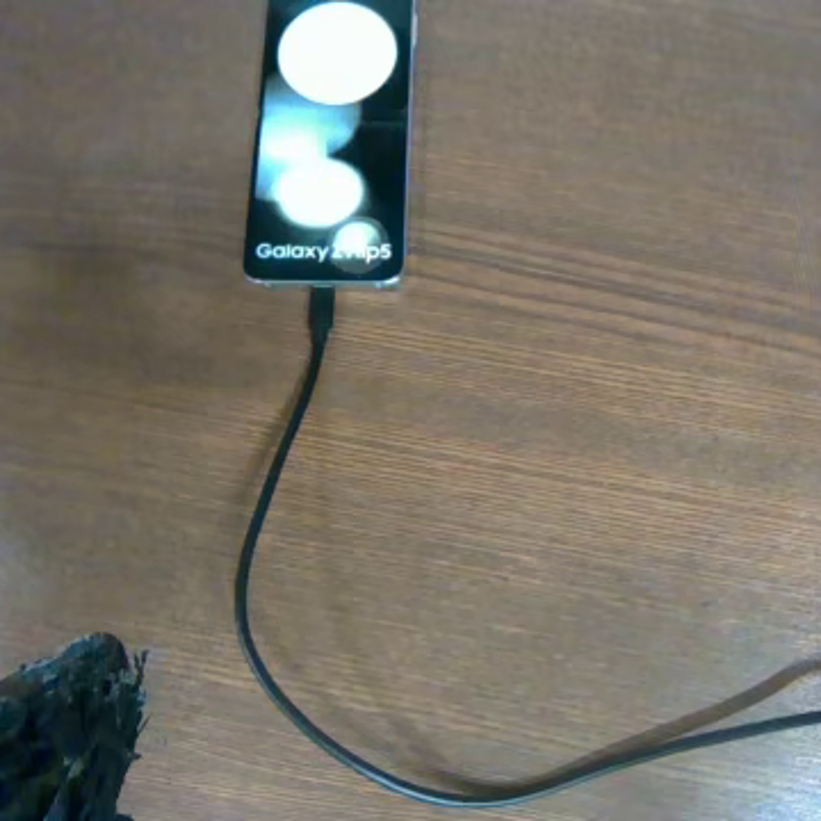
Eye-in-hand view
The phone at x=329, y=167: offset from the fingertips, in the hand frame? left 0.077m, up 0.031m and forward 0.283m
